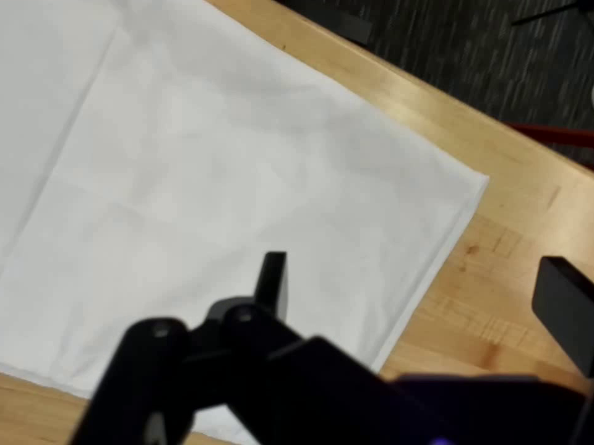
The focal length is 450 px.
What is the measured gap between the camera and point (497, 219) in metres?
0.39

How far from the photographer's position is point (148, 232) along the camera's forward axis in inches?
13.70

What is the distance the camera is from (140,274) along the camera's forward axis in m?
0.35

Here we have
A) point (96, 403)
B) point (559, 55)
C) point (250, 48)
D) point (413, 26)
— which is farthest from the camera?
point (559, 55)

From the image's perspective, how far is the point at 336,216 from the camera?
1.189ft

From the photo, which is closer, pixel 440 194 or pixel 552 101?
pixel 440 194

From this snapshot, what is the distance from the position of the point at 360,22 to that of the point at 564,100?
2.569 ft

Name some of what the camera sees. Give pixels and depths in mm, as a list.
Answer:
- white cloth (212, 186): 348 mm

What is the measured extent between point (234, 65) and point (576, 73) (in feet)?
5.04

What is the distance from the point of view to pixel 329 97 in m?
0.34

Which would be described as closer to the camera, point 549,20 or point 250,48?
point 250,48

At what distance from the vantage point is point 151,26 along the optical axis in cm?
32.1

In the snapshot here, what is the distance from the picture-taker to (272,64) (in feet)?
1.10

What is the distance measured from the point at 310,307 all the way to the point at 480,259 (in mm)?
161

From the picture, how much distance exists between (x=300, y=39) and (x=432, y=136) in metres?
0.13

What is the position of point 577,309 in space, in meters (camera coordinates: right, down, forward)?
(0.083, 0.026, 0.128)

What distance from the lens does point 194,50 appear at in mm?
327

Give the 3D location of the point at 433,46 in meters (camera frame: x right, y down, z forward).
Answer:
(0.413, -0.533, 1.347)
